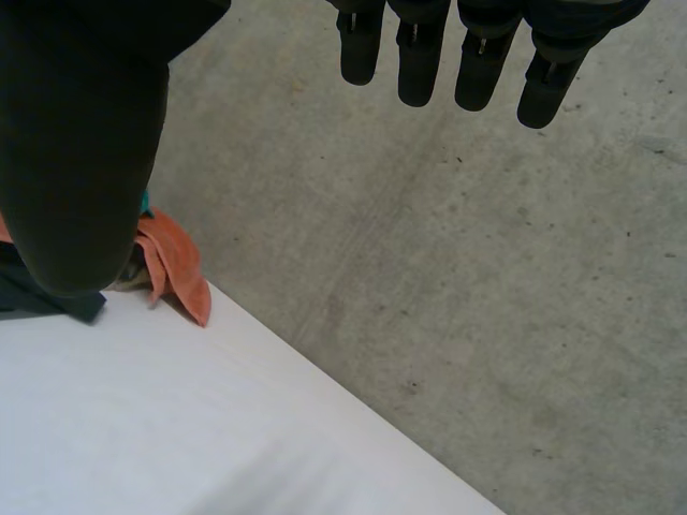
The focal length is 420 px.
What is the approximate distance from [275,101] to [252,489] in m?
0.650

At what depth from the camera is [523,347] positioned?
2.095ft

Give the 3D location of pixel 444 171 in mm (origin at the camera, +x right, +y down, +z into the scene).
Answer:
(171, -135, 687)

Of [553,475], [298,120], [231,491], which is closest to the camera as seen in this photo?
[231,491]

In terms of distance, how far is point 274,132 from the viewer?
2.613 ft

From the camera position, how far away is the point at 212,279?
832mm

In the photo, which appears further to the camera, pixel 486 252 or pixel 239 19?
pixel 239 19

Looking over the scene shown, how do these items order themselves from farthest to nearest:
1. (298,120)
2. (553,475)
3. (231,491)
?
(298,120)
(553,475)
(231,491)

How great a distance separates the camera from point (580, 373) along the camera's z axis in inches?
24.08

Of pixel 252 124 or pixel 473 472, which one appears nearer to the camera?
pixel 473 472

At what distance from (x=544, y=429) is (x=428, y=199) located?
15.45 inches

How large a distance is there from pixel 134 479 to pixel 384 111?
62.5 cm

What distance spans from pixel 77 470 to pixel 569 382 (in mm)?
614

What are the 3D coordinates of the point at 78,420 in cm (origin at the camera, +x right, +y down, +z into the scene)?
(-22.3, 14.2, 35.9)

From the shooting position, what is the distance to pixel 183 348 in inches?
21.84

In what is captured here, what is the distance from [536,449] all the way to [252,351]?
45.3 centimetres

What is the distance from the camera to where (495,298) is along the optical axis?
2.148ft

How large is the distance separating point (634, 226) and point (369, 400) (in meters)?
0.482

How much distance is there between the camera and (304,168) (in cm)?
77.3

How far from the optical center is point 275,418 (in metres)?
0.526

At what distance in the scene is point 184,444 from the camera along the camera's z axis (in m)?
0.403

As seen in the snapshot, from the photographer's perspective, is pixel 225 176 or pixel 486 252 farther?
pixel 225 176

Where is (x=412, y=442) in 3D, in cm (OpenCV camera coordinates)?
(11.8, 30.5, 68.1)
